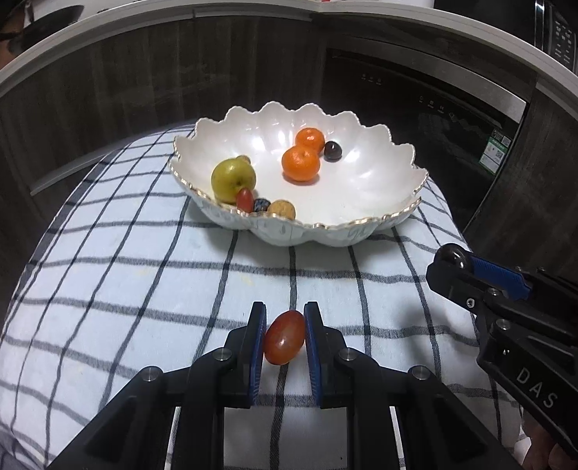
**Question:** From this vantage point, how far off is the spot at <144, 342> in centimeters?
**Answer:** approx. 14.6 cm

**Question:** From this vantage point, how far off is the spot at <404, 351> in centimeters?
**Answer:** approx. 15.6 cm

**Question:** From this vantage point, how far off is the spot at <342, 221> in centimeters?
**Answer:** approx. 24.6 cm

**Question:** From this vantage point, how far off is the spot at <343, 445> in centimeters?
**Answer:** approx. 10.7 cm

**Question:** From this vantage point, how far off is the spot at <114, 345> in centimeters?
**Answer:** approx. 13.7 cm

